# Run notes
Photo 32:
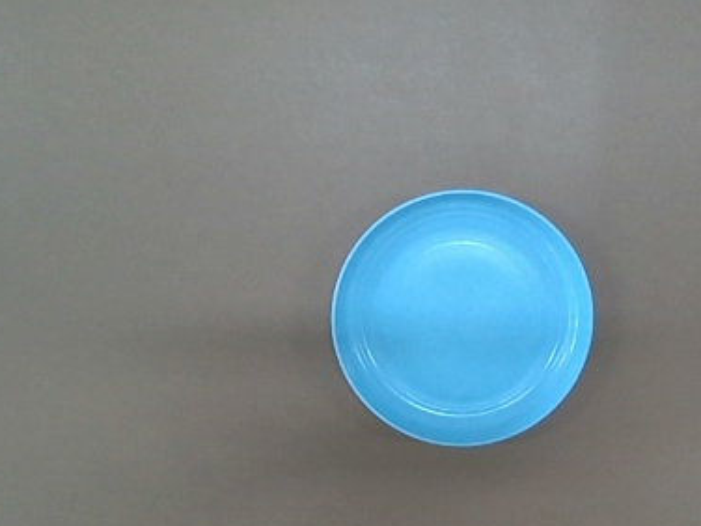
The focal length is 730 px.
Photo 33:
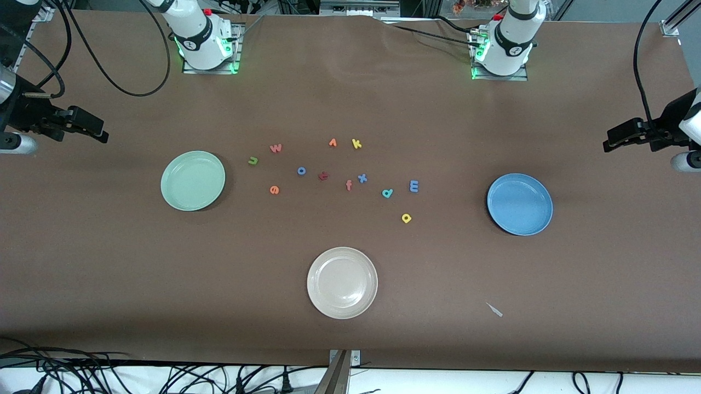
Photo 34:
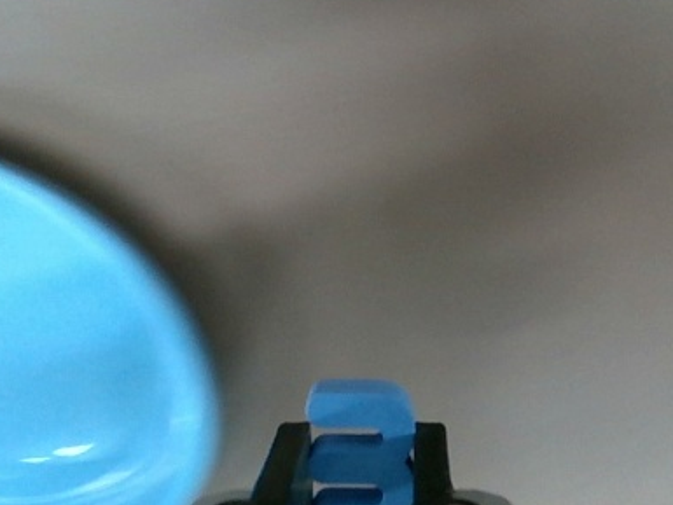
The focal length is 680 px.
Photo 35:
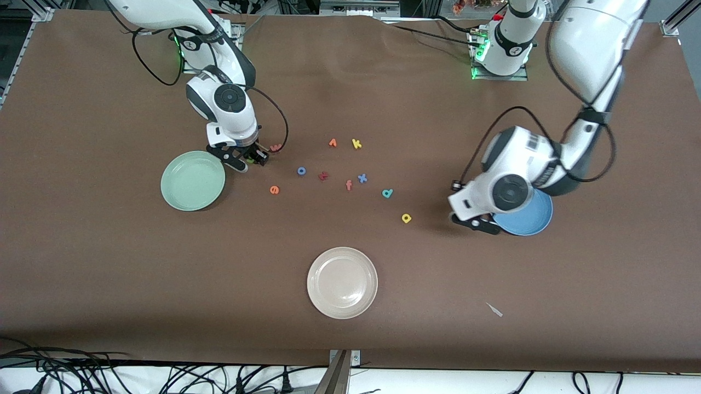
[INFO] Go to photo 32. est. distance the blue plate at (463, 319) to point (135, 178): 269 mm.
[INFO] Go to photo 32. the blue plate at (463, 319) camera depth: 553 mm.
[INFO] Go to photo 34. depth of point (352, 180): 224 mm.
